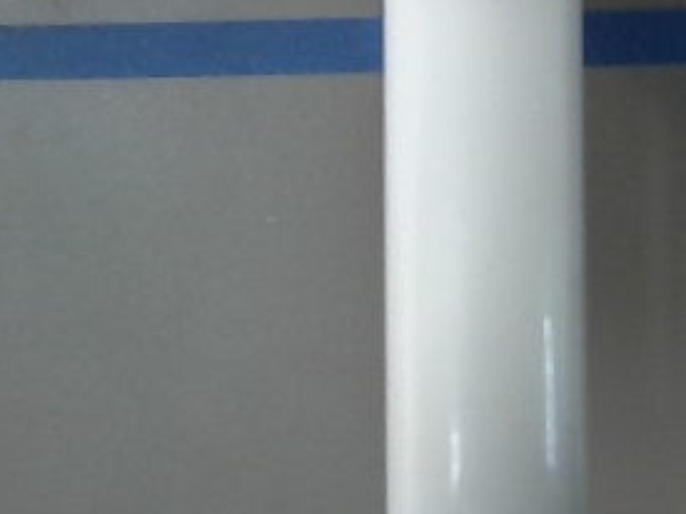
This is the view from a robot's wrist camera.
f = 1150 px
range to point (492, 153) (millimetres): 133
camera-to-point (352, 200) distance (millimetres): 210
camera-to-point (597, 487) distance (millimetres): 233
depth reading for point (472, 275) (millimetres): 135
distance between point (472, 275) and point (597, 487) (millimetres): 113
